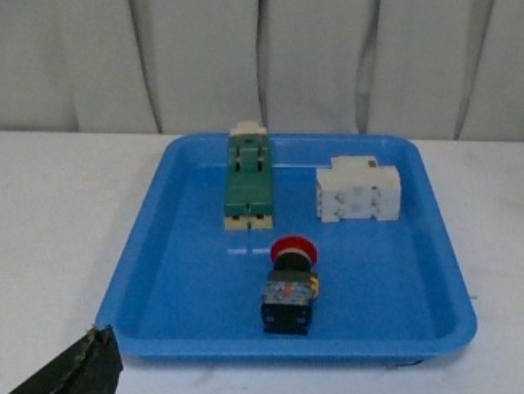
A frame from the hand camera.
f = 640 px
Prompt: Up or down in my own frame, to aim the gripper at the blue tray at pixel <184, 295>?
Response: Down.

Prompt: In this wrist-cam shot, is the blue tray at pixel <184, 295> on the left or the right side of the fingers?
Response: Left.

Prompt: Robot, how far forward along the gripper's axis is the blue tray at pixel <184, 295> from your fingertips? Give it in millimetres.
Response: 330mm.

